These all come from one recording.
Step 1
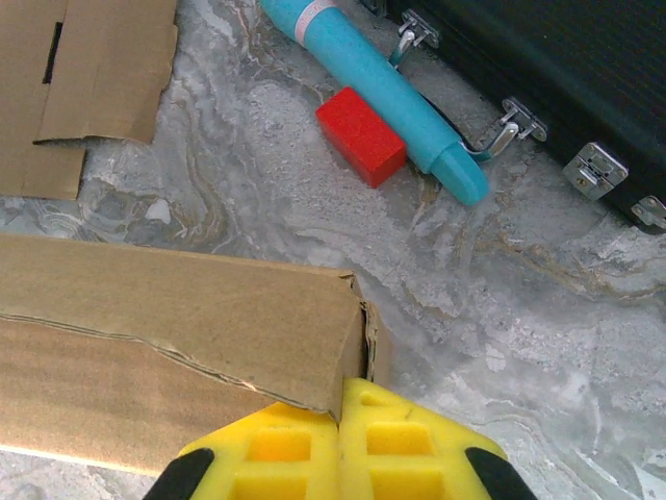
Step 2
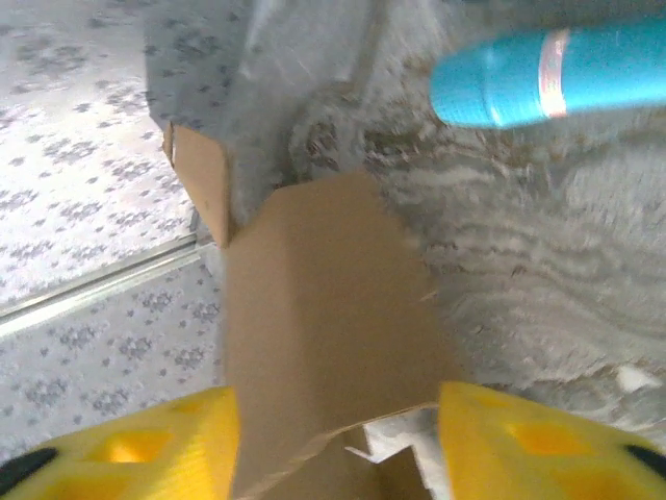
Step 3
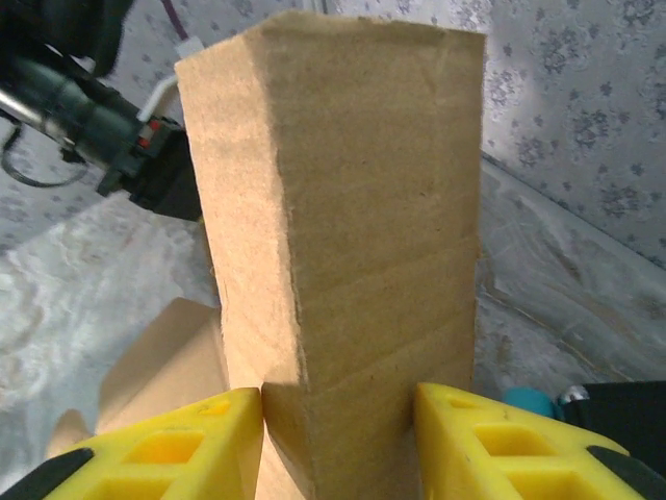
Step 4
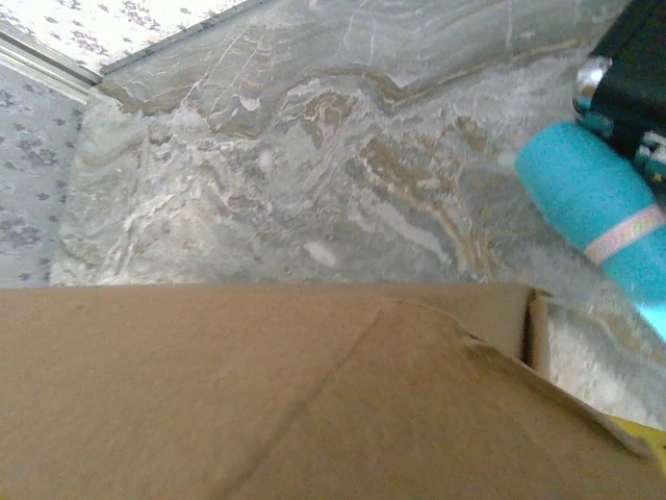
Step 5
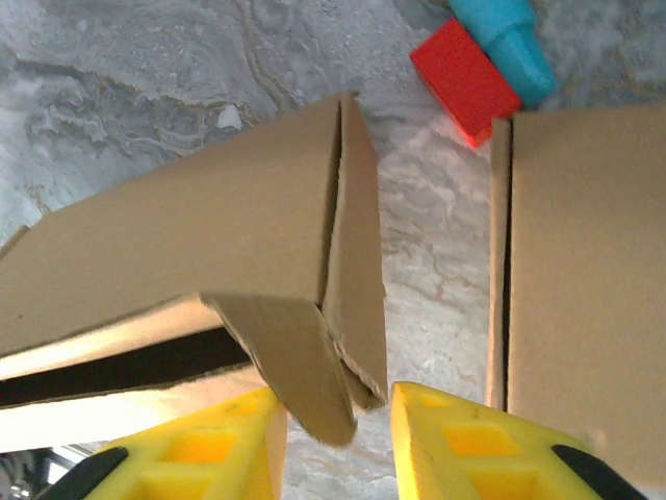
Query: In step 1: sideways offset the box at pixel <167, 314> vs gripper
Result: 0.039m left.
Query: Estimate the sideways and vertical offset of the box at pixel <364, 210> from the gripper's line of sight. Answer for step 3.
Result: 0.005m right, then 0.046m up.
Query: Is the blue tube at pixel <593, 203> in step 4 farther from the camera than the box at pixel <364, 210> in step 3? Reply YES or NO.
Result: YES.
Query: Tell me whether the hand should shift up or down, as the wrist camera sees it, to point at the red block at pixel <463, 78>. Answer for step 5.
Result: Up.
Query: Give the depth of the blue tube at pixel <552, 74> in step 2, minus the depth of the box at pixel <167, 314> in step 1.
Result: 0.090m.
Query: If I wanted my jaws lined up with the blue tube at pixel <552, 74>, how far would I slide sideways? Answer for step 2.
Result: 0.097m right.
